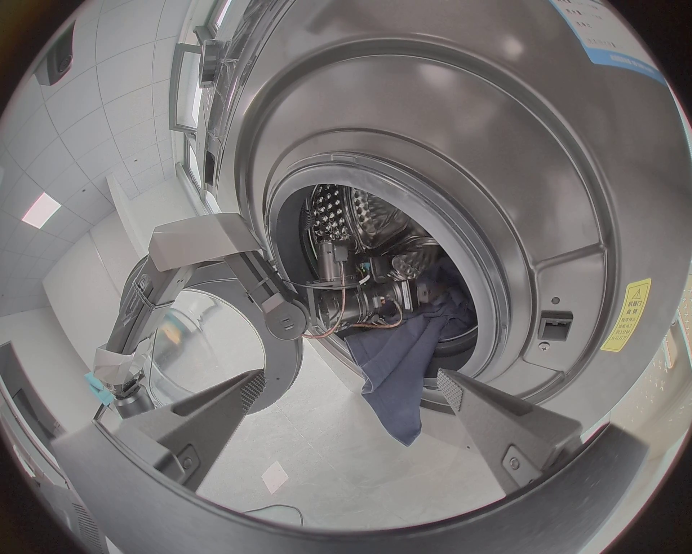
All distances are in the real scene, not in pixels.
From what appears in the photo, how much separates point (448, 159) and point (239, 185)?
26.3cm

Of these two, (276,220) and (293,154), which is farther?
(276,220)

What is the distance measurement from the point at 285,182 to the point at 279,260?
0.15 m

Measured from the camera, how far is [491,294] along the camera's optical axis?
101 millimetres

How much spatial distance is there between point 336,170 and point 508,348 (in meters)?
0.19

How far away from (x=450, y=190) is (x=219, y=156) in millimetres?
296

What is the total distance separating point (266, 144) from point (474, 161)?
0.577 feet

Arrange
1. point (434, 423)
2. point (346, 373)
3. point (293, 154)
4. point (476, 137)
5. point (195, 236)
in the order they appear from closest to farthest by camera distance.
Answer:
1. point (476, 137)
2. point (293, 154)
3. point (195, 236)
4. point (434, 423)
5. point (346, 373)

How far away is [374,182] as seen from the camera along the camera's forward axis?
0.11 metres

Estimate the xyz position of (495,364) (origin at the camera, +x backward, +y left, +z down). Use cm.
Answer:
(-12.5, -12.8, 7.5)

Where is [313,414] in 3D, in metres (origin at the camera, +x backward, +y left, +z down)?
(-0.588, 0.122, 0.508)

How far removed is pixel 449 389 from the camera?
82mm

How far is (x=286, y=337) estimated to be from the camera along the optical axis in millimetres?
236

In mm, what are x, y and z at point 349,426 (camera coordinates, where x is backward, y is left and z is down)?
(-498, -9, 479)

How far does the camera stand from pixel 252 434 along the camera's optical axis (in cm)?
57.9

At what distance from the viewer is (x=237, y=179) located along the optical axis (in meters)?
0.22

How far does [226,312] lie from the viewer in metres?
0.32

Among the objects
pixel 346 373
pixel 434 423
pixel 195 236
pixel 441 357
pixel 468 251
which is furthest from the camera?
pixel 346 373

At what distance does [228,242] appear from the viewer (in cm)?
19.7

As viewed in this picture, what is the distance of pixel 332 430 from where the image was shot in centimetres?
50.7

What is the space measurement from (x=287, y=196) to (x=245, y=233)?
85 millimetres

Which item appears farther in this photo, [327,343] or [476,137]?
[327,343]
